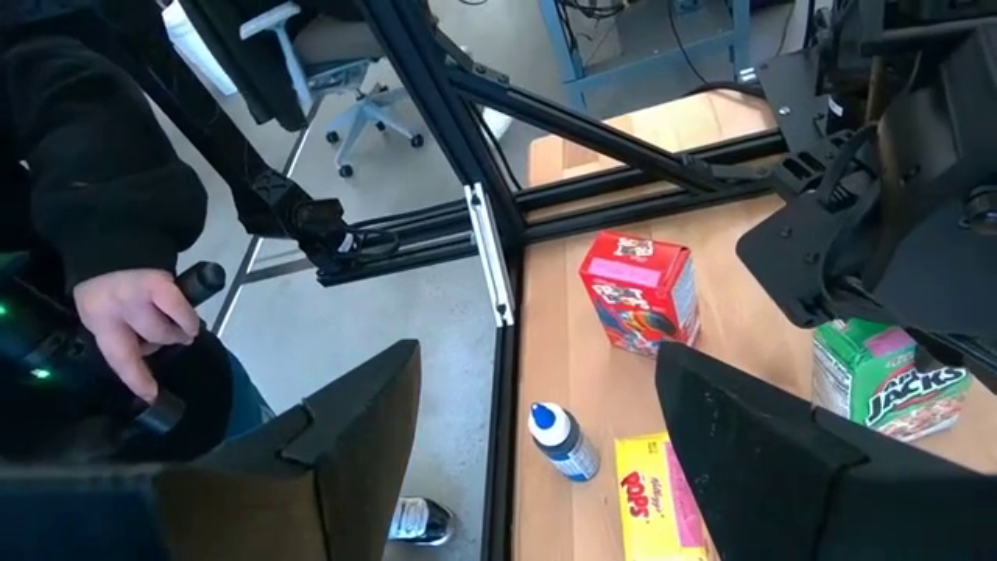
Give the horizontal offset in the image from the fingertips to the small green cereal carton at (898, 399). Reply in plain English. Looks like 22.2 cm right.
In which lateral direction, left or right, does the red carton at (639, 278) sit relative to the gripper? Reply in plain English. From what I can see, right.
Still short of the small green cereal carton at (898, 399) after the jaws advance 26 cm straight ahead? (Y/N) N.
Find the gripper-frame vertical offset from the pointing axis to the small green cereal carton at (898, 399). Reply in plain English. Move the gripper 11.3 cm down.
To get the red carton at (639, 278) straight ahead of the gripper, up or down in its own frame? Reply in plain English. Move down.
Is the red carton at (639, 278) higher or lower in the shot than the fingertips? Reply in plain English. In the shot, the red carton at (639, 278) appears higher than the fingertips.
